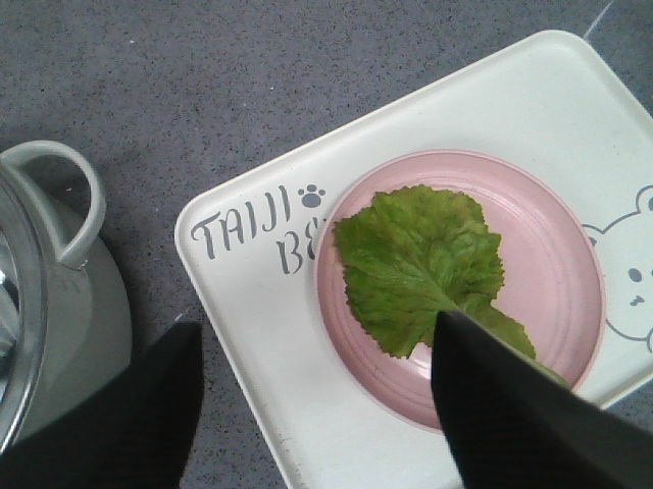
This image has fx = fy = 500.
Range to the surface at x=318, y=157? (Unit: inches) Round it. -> 16 in
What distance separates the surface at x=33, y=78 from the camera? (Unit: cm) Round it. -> 43 cm
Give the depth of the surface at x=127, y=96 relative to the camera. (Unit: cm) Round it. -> 43 cm
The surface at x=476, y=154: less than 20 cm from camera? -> no
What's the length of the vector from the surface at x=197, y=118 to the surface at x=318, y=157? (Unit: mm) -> 108 mm
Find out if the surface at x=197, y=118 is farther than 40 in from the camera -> no
